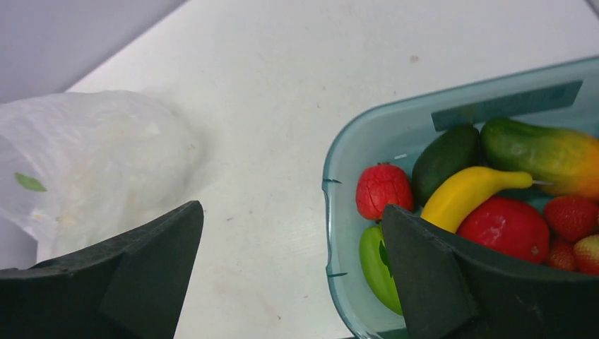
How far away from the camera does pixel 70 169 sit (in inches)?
16.74

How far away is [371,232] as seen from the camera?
348 millimetres

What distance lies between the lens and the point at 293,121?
18.93 inches

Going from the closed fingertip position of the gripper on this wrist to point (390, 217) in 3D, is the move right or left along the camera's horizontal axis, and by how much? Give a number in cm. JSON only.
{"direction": "right", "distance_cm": 4.4}

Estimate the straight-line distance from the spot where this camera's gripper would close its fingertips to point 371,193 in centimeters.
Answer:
20.2

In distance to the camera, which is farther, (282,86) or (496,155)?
(282,86)

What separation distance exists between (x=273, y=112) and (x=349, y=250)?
264 mm

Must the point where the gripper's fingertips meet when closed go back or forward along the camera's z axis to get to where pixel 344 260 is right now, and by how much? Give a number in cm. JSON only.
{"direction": "forward", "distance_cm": 17.6}

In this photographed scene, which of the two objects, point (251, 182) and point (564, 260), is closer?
point (564, 260)

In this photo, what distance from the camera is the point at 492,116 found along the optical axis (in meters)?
0.320

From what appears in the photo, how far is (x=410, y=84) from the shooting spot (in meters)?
0.409

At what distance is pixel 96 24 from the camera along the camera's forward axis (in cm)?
68.8

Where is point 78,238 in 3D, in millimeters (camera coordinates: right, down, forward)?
(-309, 98, 428)

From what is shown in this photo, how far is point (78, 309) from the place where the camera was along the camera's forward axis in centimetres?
6.4

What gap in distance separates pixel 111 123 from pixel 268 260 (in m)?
0.324

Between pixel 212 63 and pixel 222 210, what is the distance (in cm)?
29.1

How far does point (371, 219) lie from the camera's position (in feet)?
1.132

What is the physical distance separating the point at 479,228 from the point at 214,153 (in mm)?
418

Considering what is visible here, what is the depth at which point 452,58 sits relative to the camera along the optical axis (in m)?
0.392

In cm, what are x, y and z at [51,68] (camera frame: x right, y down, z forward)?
(-62.8, -25.6, 77.3)

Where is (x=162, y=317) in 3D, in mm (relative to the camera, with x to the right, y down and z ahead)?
(-46, 50, 103)

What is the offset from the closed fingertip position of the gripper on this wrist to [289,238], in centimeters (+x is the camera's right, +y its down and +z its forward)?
(-0.8, 8.1, 29.1)

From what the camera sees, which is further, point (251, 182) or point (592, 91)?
point (251, 182)

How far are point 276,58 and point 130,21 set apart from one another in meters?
0.421

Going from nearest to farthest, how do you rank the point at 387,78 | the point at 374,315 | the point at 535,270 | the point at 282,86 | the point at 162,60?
the point at 535,270 → the point at 374,315 → the point at 387,78 → the point at 282,86 → the point at 162,60

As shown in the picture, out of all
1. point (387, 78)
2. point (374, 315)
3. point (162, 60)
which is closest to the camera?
point (374, 315)

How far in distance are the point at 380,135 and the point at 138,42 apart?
2.188 ft
